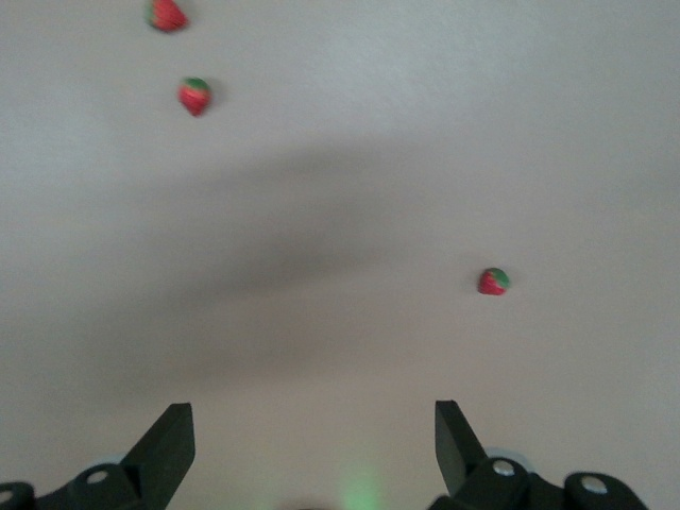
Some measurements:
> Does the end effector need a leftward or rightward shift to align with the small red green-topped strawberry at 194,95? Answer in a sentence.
To line up with the small red green-topped strawberry at 194,95, the gripper must shift left.
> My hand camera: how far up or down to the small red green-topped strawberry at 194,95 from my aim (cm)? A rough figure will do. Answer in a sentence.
In the gripper's own frame, the small red green-topped strawberry at 194,95's up/down displacement from the approach line is 20 cm up.
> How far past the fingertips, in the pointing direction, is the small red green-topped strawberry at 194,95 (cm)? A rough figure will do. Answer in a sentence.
In the gripper's forward direction, the gap from the tips to the small red green-topped strawberry at 194,95 measures 29 cm.
